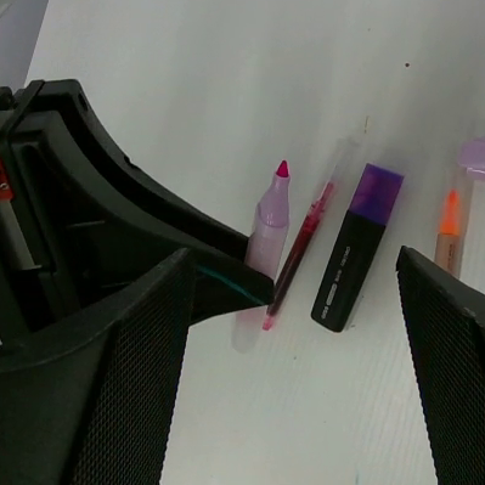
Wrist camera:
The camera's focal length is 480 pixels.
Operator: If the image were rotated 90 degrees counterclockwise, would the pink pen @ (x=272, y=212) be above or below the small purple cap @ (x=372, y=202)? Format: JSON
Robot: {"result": "below"}
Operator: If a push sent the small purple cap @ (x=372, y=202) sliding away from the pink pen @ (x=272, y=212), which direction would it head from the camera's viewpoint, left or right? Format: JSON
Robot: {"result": "right"}
